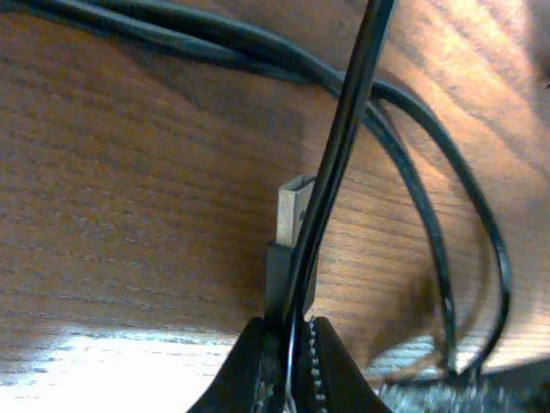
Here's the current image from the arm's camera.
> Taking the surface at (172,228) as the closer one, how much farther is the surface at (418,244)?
The surface at (418,244) is farther by 3 centimeters.
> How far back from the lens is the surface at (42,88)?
Around 7 centimeters.
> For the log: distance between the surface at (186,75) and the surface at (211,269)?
Around 4 centimeters.
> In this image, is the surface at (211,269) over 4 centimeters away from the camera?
Yep
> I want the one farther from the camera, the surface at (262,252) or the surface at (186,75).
The surface at (262,252) is further away.
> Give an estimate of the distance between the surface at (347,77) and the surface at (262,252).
It comes to 5 centimeters.
